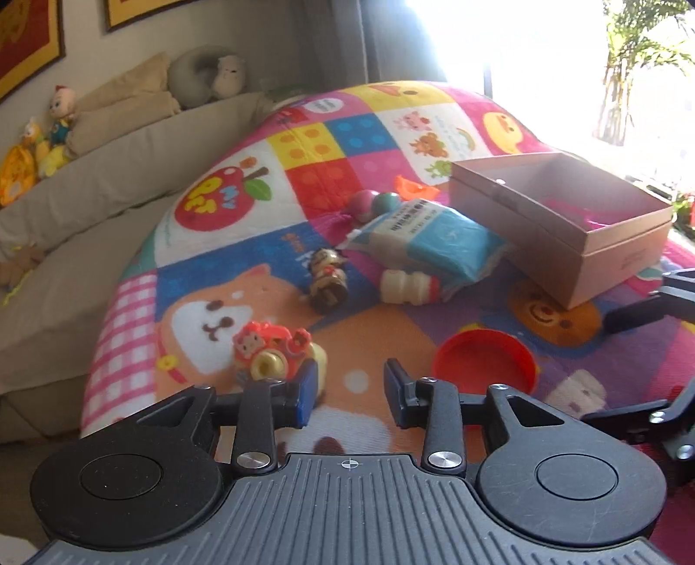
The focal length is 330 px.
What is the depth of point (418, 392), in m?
0.103
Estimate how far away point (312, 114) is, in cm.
50.9
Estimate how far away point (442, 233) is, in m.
0.244
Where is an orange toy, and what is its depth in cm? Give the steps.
Position in the image: (411, 189)
Opposite edges: (394, 185), (434, 199)
Size in the image = sqrt((434 - 394)**2 + (199 - 185)**2) = 42 px
Real size ~ 5.3 cm
Depth = focal length * real size / size in the image = 330 * 5.3 / 42 = 41.6 cm
